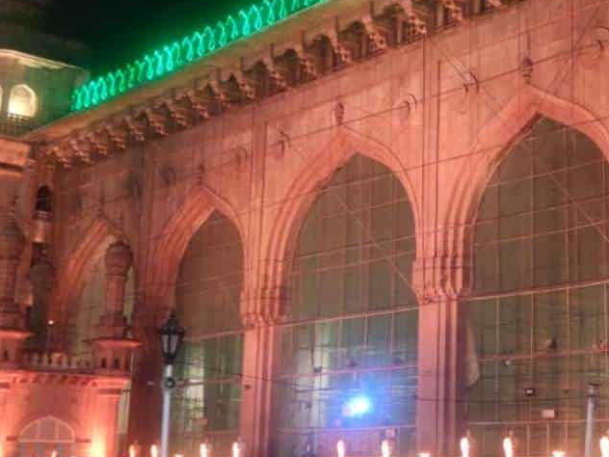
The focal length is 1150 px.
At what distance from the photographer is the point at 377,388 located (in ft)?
86.0

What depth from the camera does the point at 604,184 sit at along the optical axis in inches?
860

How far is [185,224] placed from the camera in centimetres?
3186

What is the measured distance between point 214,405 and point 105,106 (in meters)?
9.45

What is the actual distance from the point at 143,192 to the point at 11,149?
6110mm

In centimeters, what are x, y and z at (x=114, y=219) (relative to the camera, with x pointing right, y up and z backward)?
(-563, 28, -3466)

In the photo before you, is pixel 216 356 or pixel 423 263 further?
pixel 216 356

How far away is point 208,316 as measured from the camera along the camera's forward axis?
105ft

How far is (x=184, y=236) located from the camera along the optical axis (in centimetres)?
3215

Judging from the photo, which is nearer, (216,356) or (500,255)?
(500,255)

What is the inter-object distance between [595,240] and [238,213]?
34.5ft

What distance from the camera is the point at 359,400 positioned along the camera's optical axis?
26.6m

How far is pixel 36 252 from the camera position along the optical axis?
3688cm

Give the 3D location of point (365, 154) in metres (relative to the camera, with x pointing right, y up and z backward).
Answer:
(1.41, 1.70, -26.35)

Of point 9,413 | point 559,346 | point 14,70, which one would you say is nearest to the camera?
point 559,346

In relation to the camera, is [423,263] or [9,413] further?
[9,413]

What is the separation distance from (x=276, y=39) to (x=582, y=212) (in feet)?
32.1

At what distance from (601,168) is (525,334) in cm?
384

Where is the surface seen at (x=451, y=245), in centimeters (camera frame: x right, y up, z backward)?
(301, -34, -2336)

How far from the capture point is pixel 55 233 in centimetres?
3712

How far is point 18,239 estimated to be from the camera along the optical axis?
30.9 m

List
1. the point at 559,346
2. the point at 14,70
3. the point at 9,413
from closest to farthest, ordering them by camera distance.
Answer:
the point at 559,346 < the point at 9,413 < the point at 14,70

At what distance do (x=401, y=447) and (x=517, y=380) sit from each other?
3.38m
